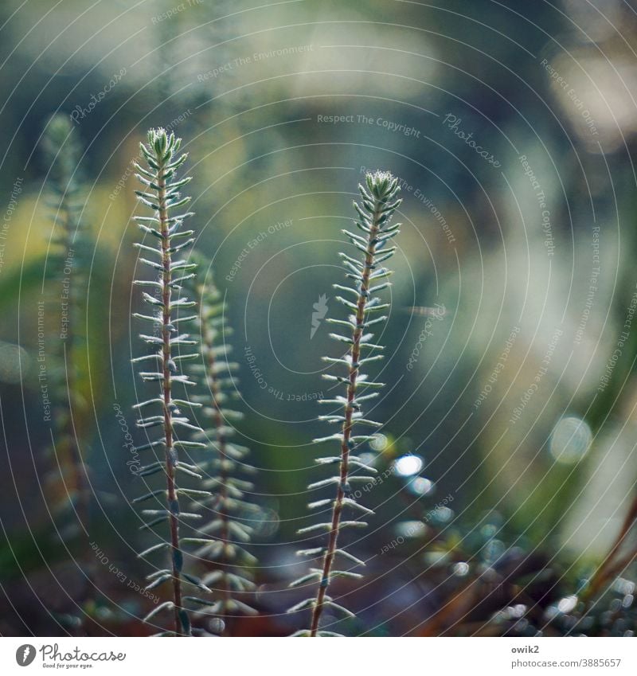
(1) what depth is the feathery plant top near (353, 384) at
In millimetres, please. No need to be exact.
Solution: 274 millimetres
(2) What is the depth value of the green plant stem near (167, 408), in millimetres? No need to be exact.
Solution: 267 millimetres
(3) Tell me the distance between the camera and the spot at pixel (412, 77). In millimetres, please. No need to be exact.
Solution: 325 millimetres
